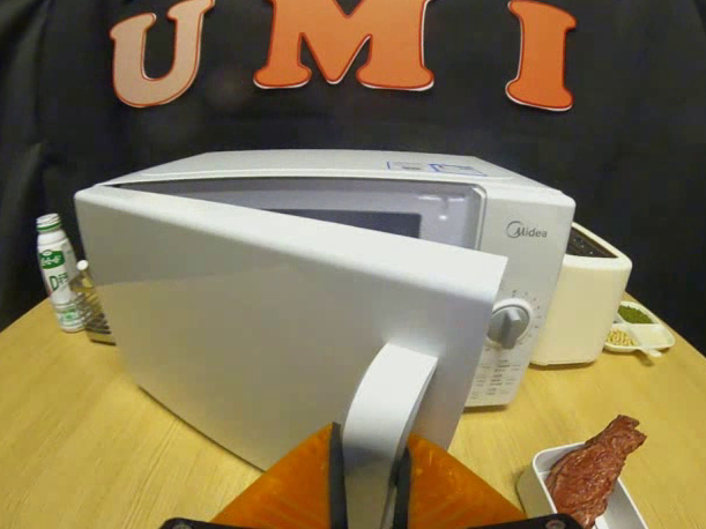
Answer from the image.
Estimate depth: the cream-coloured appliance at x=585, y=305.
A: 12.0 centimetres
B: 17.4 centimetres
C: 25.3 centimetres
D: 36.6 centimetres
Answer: D
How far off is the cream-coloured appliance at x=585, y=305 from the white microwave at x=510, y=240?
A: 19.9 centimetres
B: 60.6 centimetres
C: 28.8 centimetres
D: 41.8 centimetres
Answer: A
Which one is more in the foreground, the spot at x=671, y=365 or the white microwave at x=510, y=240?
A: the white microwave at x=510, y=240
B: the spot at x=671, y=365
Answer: A
